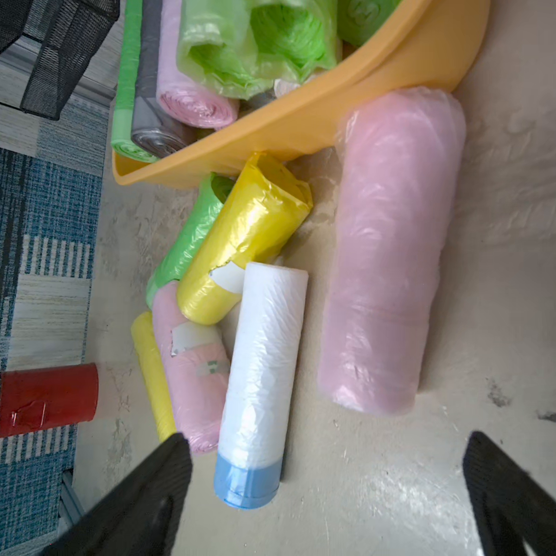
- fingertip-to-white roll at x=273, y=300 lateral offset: 3.4 centimeters to the left
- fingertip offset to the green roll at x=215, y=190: 9.1 centimeters to the left / 3.3 centimeters up / 19.1 centimeters forward
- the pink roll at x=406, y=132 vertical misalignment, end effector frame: 8.0 centimeters up
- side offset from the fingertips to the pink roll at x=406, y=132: 3.3 centimeters to the right
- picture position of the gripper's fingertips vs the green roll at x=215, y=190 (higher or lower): lower
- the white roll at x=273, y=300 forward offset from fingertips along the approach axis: 10.6 centimeters
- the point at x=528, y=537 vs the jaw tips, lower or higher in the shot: lower
